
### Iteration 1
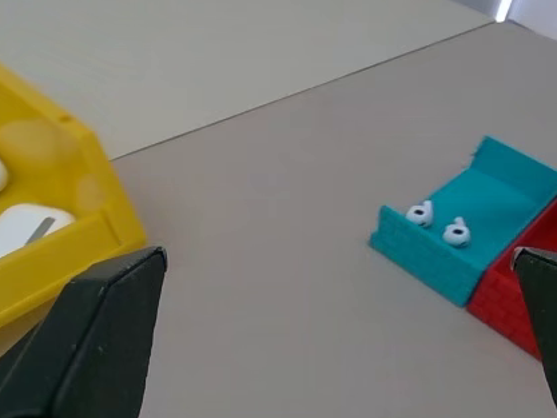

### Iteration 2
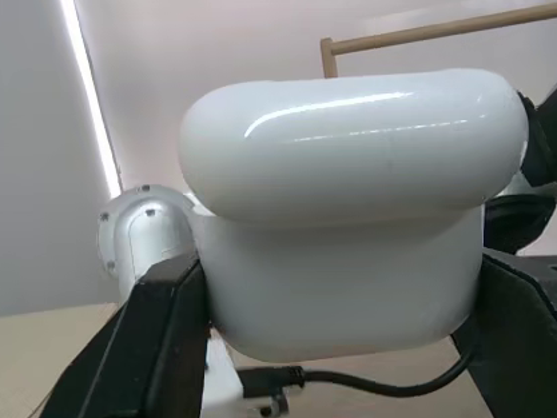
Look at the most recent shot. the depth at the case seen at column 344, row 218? about 3.1 inches
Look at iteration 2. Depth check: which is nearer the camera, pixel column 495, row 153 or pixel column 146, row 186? pixel column 495, row 153
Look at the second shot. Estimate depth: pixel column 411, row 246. about 3.3 inches
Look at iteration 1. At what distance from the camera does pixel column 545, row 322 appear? about 3.6 inches
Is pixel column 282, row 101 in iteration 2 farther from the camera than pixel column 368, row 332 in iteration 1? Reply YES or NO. NO
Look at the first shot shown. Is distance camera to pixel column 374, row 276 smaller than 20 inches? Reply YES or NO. YES
